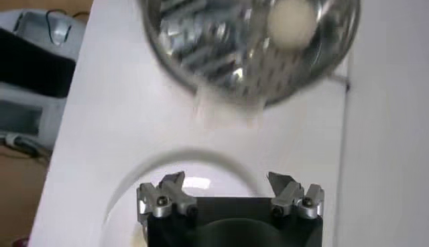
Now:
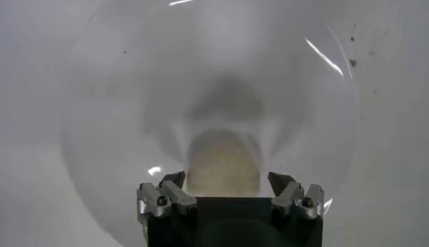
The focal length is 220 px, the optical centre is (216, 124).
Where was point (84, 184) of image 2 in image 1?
out of view
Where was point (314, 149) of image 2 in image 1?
out of view
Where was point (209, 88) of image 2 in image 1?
hidden
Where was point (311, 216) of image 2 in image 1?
on the gripper
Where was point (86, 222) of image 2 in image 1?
out of view
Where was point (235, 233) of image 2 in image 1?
on the gripper
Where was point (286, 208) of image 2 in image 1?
on the gripper
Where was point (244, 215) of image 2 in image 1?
on the gripper
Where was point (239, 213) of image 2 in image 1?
on the gripper
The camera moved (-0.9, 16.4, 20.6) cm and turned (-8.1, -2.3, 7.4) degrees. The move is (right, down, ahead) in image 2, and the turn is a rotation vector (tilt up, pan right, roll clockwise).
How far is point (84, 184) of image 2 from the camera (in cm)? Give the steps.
Same point in image 1: out of view, so can't triangulate
Estimated depth ~ 21.9 cm
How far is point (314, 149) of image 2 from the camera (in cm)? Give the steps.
Same point in image 1: out of view, so can't triangulate
Estimated depth ~ 25.4 cm
